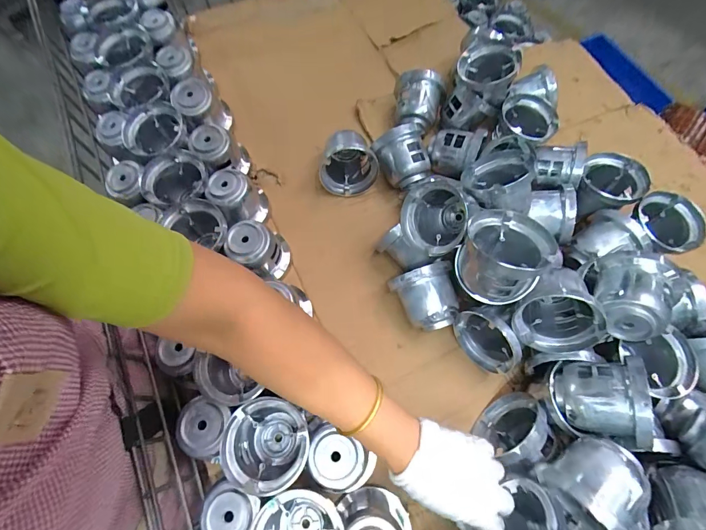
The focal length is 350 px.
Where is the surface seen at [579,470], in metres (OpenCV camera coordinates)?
(0.223, 0.202, 0.346)

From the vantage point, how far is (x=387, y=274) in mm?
545

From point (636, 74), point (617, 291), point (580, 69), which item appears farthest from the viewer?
point (636, 74)

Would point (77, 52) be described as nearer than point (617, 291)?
No

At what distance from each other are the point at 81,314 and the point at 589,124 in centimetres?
81.5

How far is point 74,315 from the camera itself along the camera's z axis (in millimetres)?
206

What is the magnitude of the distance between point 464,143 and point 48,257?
0.54 metres

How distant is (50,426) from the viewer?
0.20m

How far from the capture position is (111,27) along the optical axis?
24.04 inches

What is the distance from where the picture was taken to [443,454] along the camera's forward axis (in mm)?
339

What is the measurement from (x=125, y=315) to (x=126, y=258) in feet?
0.12

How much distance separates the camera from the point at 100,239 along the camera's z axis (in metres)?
0.20

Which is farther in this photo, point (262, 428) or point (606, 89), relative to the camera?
point (606, 89)

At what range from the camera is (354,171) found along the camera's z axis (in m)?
0.60

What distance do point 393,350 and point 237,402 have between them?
8.50 inches

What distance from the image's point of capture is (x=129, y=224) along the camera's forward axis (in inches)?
8.42

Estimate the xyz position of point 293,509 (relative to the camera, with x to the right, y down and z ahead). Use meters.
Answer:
(-0.068, 0.281, 0.406)

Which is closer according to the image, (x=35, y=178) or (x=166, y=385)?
(x=35, y=178)

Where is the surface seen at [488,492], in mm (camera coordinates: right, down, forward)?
(129, 216, 335)

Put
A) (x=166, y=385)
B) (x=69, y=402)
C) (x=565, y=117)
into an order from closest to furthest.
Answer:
1. (x=69, y=402)
2. (x=166, y=385)
3. (x=565, y=117)

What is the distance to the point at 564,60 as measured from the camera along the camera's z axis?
0.74 meters

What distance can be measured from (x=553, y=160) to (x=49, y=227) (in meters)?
0.61

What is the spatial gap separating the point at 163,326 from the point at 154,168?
0.38 m
